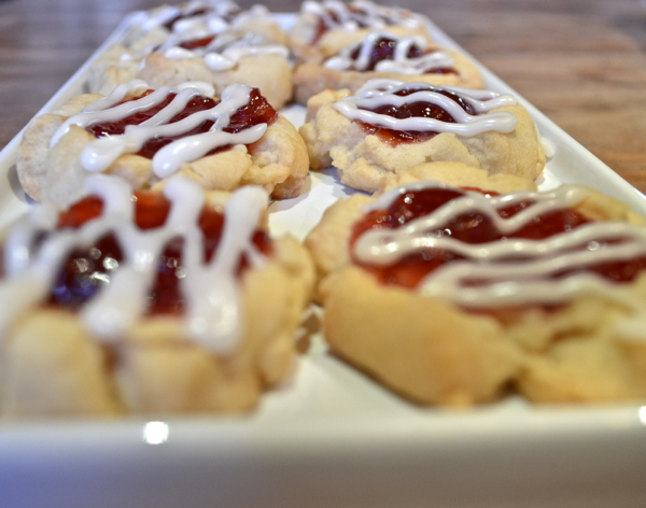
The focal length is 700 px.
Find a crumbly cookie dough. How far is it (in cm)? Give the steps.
Pixel: (209, 171)
Opposite edges: (17, 158), (308, 165)
Size in the image = √((308 - 17)² + (165 - 158)²) = 291 px
True size ≈ 6.2 cm
Distance = focal length · true size / size in the image = 700 · 6.2 / 291 = 14.9 cm
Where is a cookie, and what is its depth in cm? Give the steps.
Pixel: (164, 142)
Opposite edges: (19, 146), (302, 140)
Size in the image = √((302 - 19)² + (146 - 140)²) = 283 px
True size ≈ 6.0 cm
Distance = focal length · true size / size in the image = 700 · 6.0 / 283 = 14.8 cm
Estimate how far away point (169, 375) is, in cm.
10.3
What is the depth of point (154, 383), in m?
0.103
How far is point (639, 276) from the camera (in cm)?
11.7
